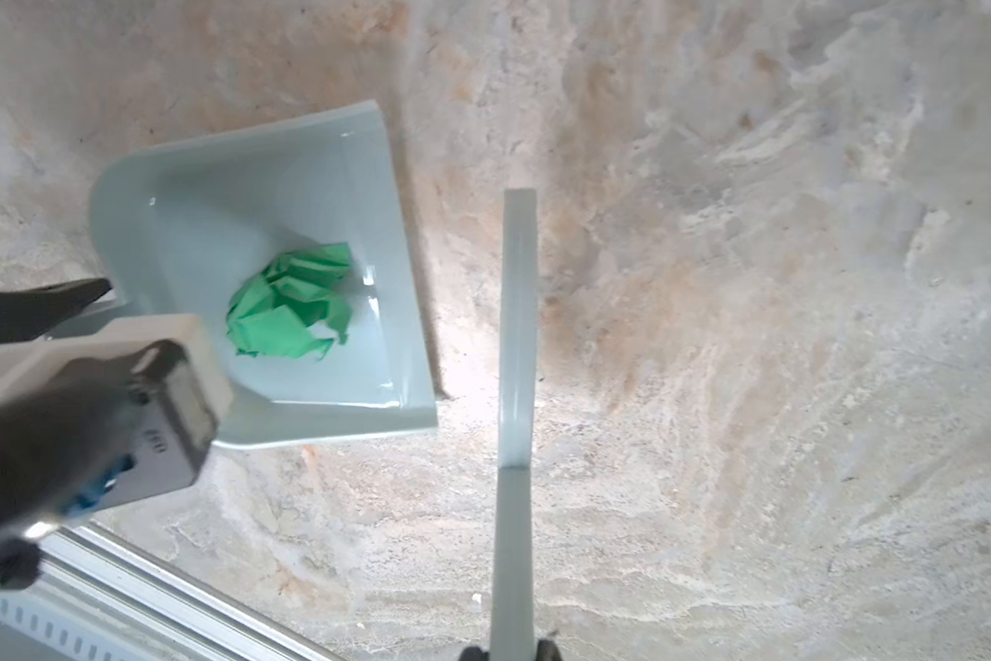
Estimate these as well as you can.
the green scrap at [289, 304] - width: 1.9 inches
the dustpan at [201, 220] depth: 9.0 inches
